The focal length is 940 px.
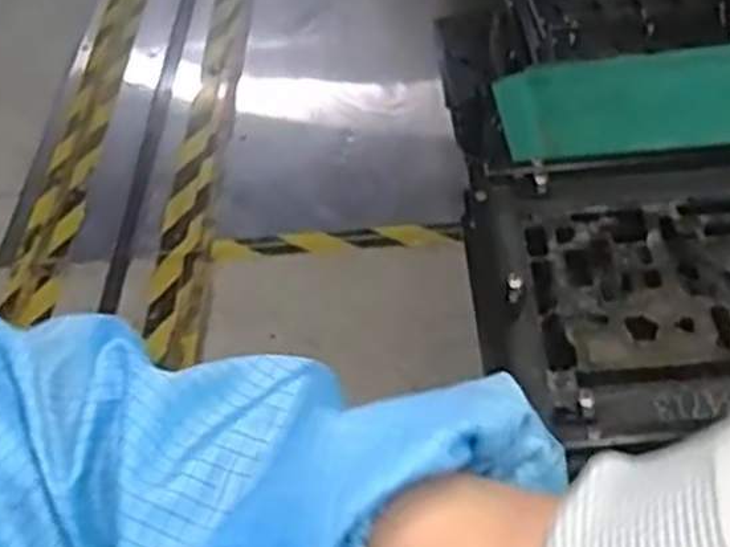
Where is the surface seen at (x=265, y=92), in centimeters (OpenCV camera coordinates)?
(-21.9, -41.4, 210.0)

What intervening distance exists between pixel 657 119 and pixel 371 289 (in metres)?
0.886

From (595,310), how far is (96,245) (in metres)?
1.345

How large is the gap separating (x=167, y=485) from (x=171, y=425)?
0.065 feet

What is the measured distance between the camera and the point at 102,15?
2161 mm

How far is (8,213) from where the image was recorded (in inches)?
70.45

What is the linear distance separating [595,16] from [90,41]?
1.355m

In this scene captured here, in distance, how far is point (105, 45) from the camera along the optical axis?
6.802 ft

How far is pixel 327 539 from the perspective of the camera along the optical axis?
23.2 centimetres

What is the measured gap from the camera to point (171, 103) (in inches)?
75.92

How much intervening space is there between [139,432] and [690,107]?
479 mm

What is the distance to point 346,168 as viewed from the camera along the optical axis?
5.734ft

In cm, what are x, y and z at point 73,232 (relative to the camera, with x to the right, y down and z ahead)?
(-51.0, -7.9, 169.6)

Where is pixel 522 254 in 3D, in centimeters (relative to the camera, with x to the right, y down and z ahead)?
(8.6, -1.1, 50.0)

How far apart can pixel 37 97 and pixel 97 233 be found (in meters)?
0.467

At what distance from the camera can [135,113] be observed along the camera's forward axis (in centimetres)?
190.8

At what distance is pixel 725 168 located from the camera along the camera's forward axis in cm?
51.3

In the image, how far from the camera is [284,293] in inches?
59.99
